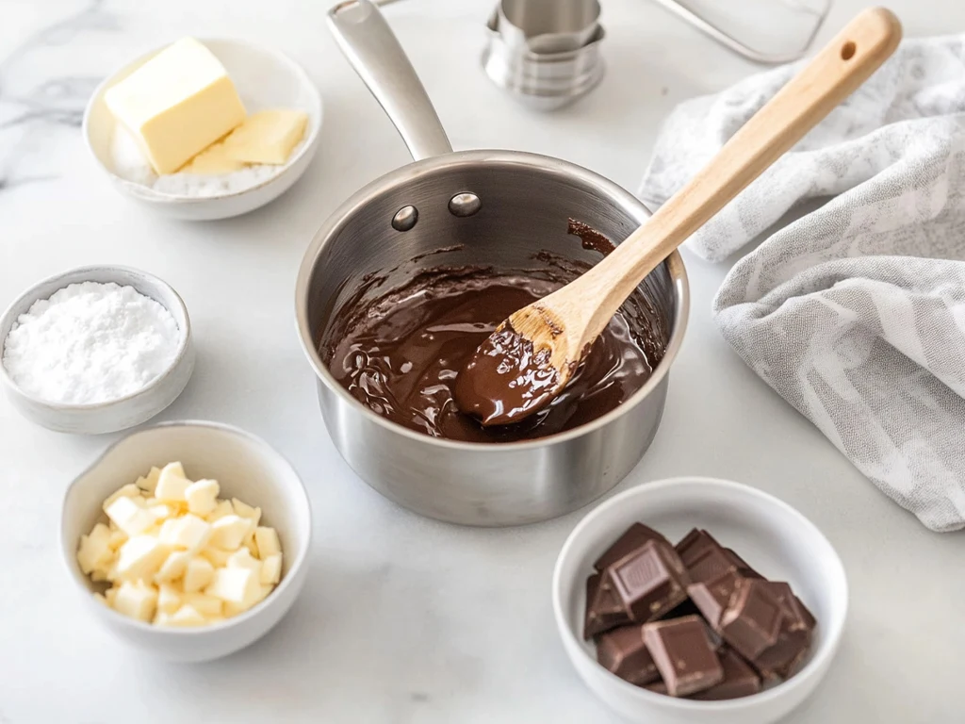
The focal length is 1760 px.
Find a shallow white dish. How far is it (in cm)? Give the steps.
Position in the image: (235, 481)
Endpoints: (128, 436), (271, 626)
Apparent size = √((271 - 128)² + (626 - 436)²) = 238 px
Physical size ≈ 9.5 cm
Distance from the camera = focal length · physical size / apparent size = 1760 · 9.5 / 238 = 70.3 cm
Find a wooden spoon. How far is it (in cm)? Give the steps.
Position in the image: (609, 282)
Endpoints: (470, 413), (894, 19)
Apparent size = √((894 - 470)² + (413 - 19)²) = 579 px
Physical size ≈ 23.5 cm
Distance from the camera = focal length · physical size / apparent size = 1760 · 23.5 / 579 = 71.4 cm
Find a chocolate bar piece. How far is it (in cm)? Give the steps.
Position in the image: (787, 635)
Endpoints: (778, 677), (790, 586)
Apparent size = √((790 - 778)² + (677 - 586)²) = 92 px
Physical size ≈ 3.4 cm
Distance from the camera = focal length · physical size / apparent size = 1760 · 3.4 / 92 = 65.0 cm
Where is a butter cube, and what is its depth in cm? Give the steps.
Position in the image: (176, 105)
Endpoints: (130, 131), (227, 74)
Apparent size = √((227 - 130)² + (131 - 74)²) = 113 px
Physical size ≈ 5.4 cm
Distance from the camera = focal length · physical size / apparent size = 1760 · 5.4 / 113 = 84.1 cm
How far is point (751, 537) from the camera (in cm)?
71.5
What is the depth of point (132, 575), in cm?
67.4
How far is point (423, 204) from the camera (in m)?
0.78
